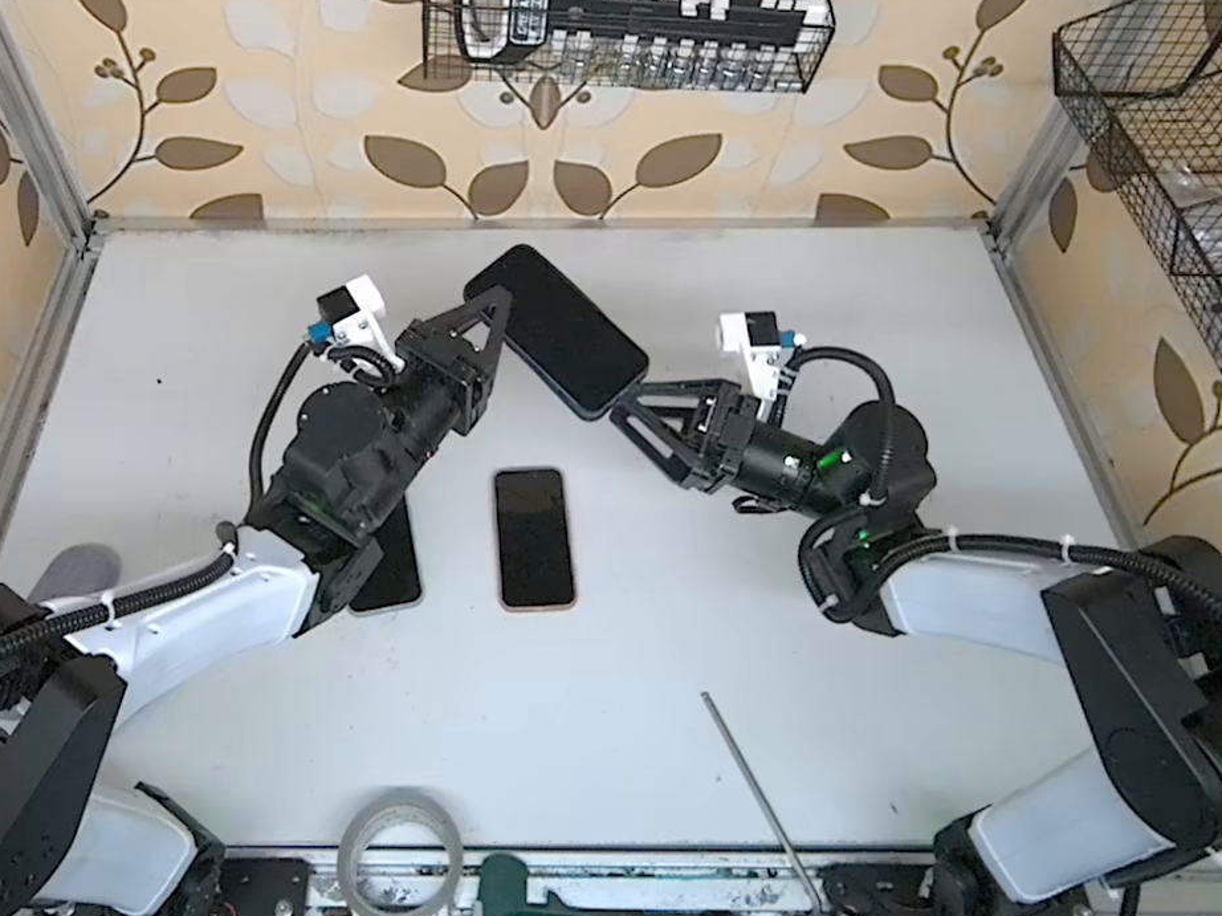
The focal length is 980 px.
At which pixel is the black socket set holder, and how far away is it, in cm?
(676, 17), 83.5 cm
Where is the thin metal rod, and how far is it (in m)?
(752, 785), 0.812 m
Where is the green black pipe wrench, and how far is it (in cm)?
(505, 912), 74.0 cm
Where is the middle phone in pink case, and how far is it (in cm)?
(536, 541), 94.7 cm
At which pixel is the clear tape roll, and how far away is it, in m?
(403, 802), 0.774 m
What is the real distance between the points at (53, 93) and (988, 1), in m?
1.03
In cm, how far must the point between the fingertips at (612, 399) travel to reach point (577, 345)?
5.8
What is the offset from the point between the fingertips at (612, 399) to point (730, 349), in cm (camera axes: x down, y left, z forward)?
-4.0, -9.4, -0.1
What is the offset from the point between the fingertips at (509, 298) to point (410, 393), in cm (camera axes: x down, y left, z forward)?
7.0, 7.4, -6.4
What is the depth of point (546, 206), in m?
1.26
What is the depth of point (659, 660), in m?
0.89
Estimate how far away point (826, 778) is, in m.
0.82
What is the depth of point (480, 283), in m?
0.77
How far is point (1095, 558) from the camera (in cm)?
53.3
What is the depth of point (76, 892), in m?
0.55
